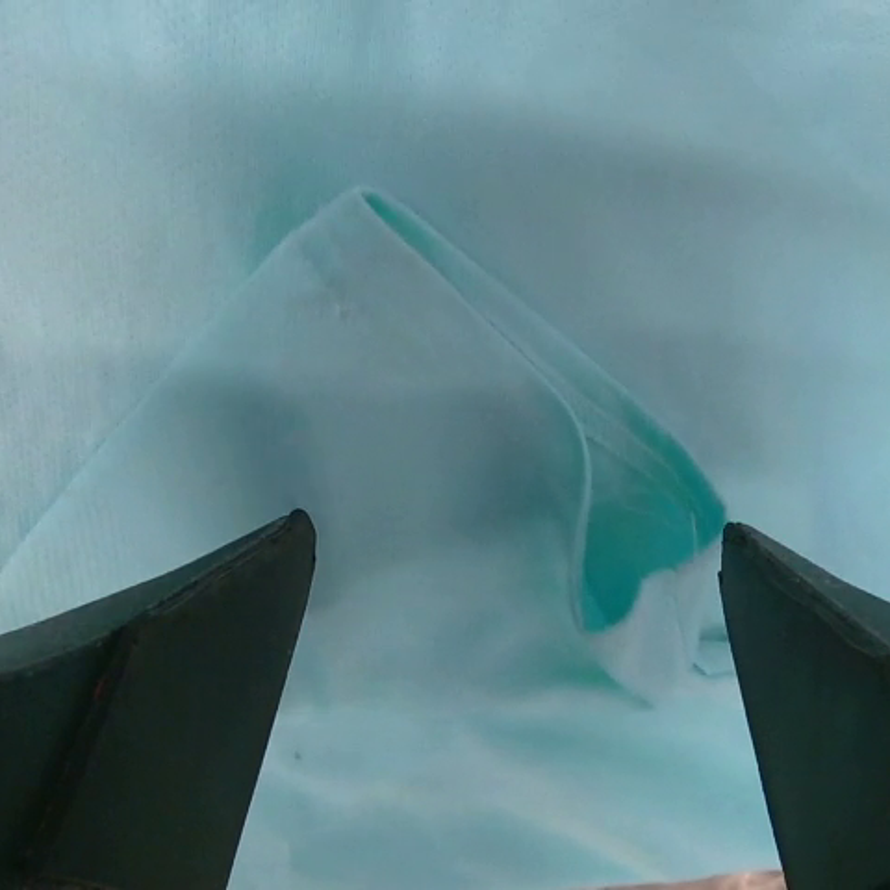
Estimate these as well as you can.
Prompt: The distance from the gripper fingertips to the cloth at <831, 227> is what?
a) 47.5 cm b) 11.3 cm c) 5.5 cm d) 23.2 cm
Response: b)

